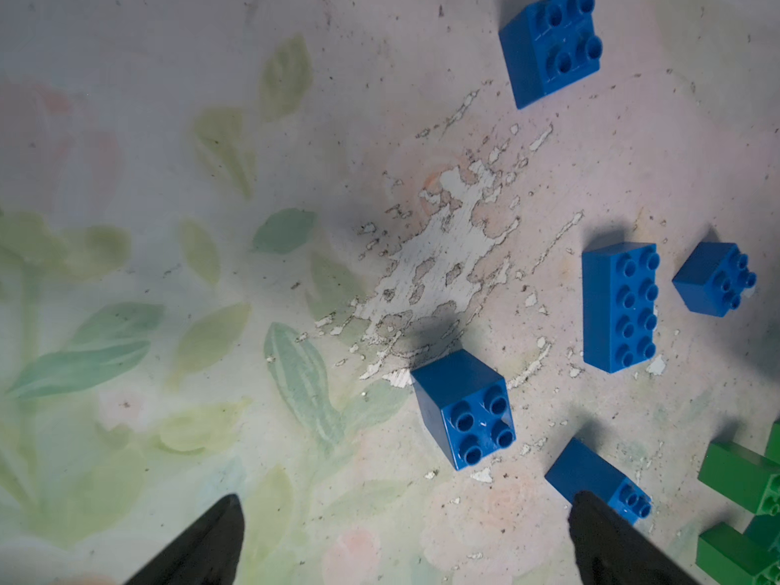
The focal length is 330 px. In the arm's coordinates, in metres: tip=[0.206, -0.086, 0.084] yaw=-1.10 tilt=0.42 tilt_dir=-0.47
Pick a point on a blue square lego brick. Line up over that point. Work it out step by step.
Blue square lego brick: at (462, 391)
Spot straight below the gripper: (356, 386)
Gap right in the image ≈ 0.038 m
Gap up in the image ≈ 0.006 m
Image right, in the arm's axes = (cos(yaw), sin(yaw)) = (cos(-1.10), sin(-1.10)) = (0.454, -0.891)
Image up, in the arm's axes = (-sin(yaw), cos(yaw)) = (0.891, 0.454)
Move = gap right × image right + gap up × image up = 0.038 × (0.454, -0.891) + 0.006 × (0.891, 0.454) = (0.023, -0.031) m
Goal = tip + move = (0.206, -0.086) + (0.023, -0.031) = (0.229, -0.117) m
Distance to move = √(0.023² + (-0.031)²) = 0.039 m
Lined up already (within 0.02 m)? 0.039 ≥ 0.02, so no
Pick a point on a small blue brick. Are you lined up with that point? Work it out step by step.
Small blue brick: at (713, 277)
Spot straight below the gripper: (356, 386)
Gap right in the image ≈ 0.213 m
Gap up in the image ≈ 0.041 m
Image right, in the arm's axes = (cos(yaw), sin(yaw)) = (cos(-1.10), sin(-1.10)) = (0.454, -0.891)
Image up, in the arm's axes = (-sin(yaw), cos(yaw)) = (0.891, 0.454)
Move = gap right × image right + gap up × image up = 0.213 × (0.454, -0.891) + 0.041 × (0.891, 0.454) = (0.133, -0.171) m
Goal = tip + move = (0.206, -0.086) + (0.133, -0.171) = (0.339, -0.257) m
Distance to move = √(0.133² + (-0.171)²) = 0.217 m
Lined up (within 0.02 m)? 0.217 ≥ 0.02, so no
